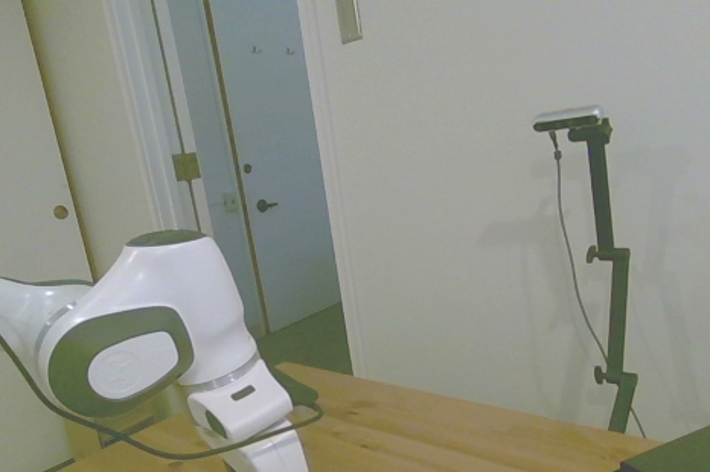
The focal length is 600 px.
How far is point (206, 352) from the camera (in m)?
0.531
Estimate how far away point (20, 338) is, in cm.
52.8
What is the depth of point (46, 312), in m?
0.516
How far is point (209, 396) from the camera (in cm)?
54.0
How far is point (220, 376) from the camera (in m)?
0.544
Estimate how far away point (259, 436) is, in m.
0.529
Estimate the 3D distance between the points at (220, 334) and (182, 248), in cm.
8.2
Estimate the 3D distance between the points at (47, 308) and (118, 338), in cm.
11.0
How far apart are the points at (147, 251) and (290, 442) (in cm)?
20.6
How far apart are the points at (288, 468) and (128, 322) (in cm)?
18.8
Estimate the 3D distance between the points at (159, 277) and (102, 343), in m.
0.071
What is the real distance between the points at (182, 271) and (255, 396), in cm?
12.8
